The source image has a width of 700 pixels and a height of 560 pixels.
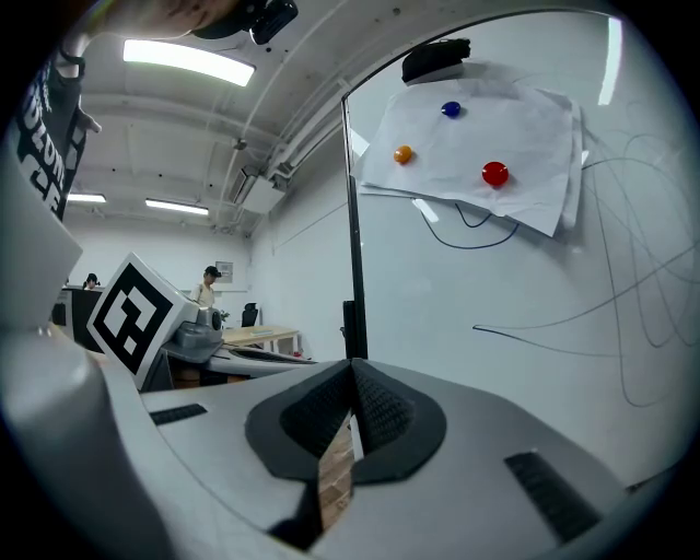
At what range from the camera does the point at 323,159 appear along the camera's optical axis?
80.75 inches

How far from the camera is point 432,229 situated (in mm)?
190

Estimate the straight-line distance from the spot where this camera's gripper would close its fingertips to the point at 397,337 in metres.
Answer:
0.135

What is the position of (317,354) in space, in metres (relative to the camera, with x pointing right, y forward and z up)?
(-0.431, 1.948, -0.957)

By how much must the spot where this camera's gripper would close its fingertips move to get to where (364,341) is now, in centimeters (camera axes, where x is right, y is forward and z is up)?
(2.8, 14.9, -4.8)

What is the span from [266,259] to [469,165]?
3809 millimetres

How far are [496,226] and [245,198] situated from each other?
3.420 meters

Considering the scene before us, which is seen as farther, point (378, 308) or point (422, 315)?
point (378, 308)

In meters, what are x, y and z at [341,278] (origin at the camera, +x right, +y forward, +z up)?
(-0.105, 1.690, 0.007)

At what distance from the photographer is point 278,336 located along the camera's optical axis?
2.065 meters

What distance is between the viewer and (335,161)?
1867 mm

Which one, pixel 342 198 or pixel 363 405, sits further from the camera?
pixel 342 198

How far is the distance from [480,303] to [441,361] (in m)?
0.083

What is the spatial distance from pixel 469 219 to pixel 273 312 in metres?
3.340

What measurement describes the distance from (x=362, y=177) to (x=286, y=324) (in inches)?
108.73

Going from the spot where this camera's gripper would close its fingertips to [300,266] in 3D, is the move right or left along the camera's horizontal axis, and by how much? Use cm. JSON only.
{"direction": "left", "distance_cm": 73.7}

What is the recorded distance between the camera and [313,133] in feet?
4.638

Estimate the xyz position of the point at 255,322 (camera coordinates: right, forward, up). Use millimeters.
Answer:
(-2288, 3523, -1023)

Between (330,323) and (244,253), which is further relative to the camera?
(244,253)

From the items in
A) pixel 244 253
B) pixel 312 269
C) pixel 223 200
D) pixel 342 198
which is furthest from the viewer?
pixel 244 253

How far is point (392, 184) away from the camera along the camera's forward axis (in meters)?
0.226

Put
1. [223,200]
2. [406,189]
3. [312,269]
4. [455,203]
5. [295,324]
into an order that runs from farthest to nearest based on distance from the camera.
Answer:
[223,200] → [295,324] → [312,269] → [406,189] → [455,203]

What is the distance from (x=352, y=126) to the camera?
0.295 meters

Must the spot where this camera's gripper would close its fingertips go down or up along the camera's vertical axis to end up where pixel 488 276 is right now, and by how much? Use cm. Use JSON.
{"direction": "up", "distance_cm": 5.6}

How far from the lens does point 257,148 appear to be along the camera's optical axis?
188.4cm

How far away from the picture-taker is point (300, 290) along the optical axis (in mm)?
2282

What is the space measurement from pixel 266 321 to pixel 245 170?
2896 millimetres
